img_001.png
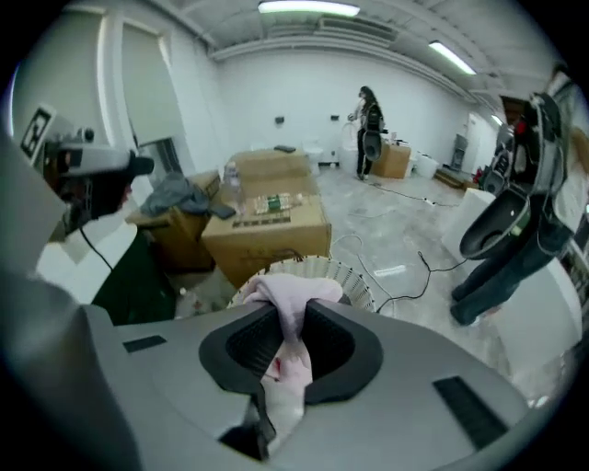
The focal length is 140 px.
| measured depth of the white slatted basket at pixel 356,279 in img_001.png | 44 cm |
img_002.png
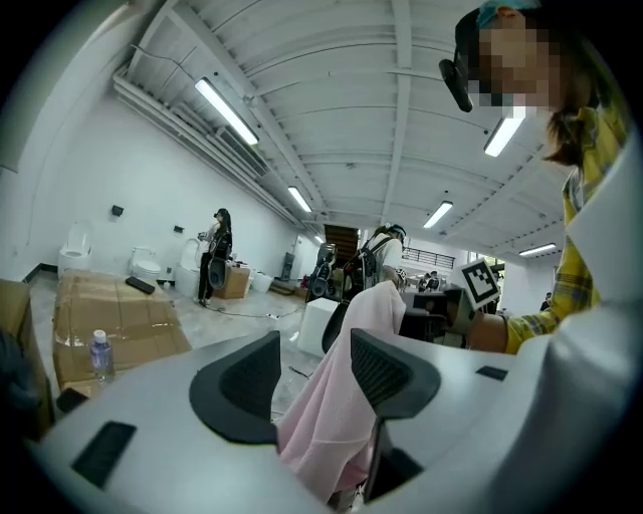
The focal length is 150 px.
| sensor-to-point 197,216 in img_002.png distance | 241 cm |
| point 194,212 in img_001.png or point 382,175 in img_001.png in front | point 194,212 in img_001.png |
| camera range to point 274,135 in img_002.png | 178 cm |
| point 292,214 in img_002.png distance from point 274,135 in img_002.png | 303 cm |
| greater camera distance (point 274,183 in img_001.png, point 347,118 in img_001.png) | point 347,118 in img_001.png |
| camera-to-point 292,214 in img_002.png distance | 478 cm |
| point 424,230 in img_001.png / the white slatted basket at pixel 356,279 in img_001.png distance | 135 cm |
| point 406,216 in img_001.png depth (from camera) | 134 cm |
